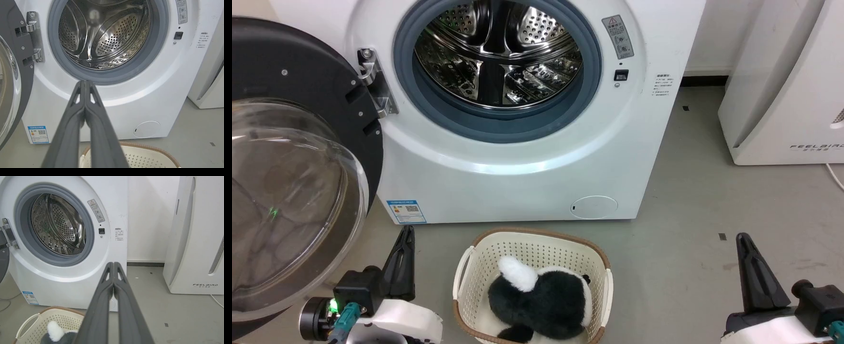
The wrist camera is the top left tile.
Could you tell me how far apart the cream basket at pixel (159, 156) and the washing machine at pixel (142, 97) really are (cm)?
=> about 19.4 centimetres
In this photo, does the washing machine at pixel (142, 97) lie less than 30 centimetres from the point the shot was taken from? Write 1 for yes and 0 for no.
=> 0
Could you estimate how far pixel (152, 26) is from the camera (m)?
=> about 0.440 metres
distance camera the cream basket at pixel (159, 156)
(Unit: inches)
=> about 19.6 inches
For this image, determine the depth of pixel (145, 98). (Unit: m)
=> about 0.536 metres
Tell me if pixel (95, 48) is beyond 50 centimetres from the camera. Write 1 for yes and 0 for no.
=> 1
